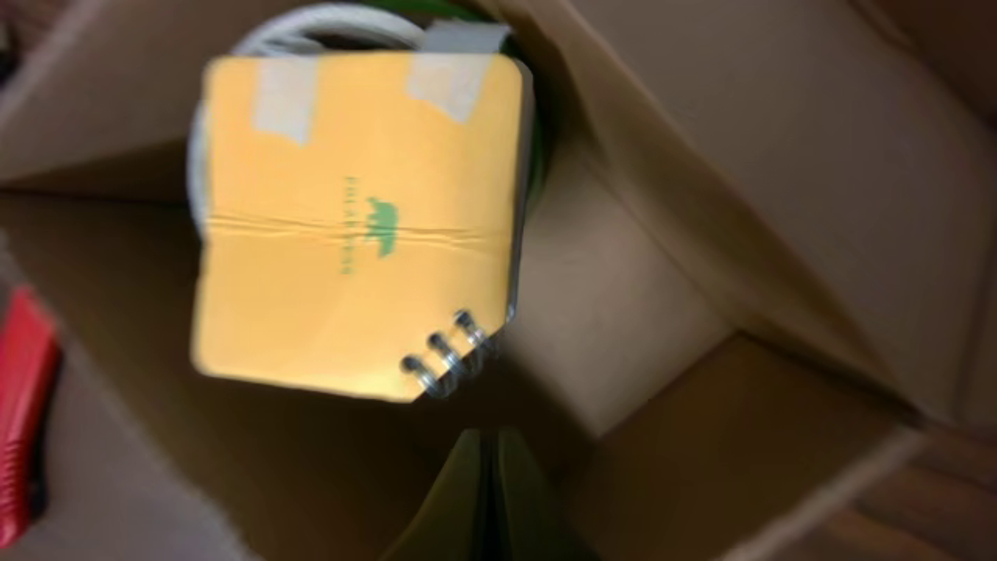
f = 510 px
Suppose a half-photo thumbnail must exclude the red cutter. Which half, right or left, should it show?
A. left
B. right
B. right
To fix the centring error on the red cutter, should the camera be rotated left or right?
A. left
B. right
A. left
After turning the picture upside down, would the yellow notepad end up nearer the top edge than the red cutter?
A. yes
B. no
B. no
